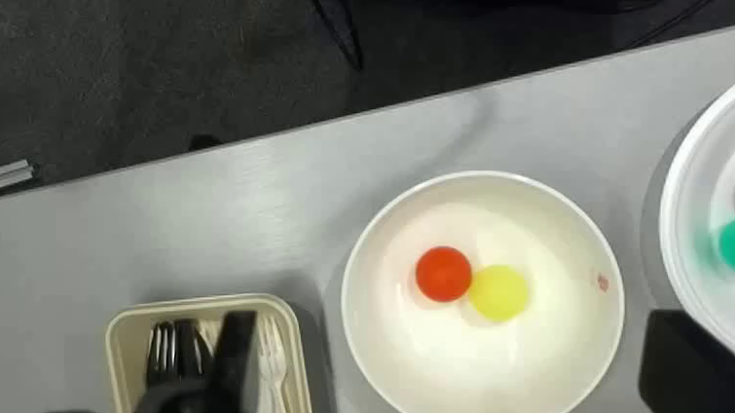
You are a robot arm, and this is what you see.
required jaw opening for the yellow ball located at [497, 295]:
0.039 metres
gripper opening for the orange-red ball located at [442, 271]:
0.038 metres
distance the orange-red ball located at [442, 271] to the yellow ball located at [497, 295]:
0.041 metres
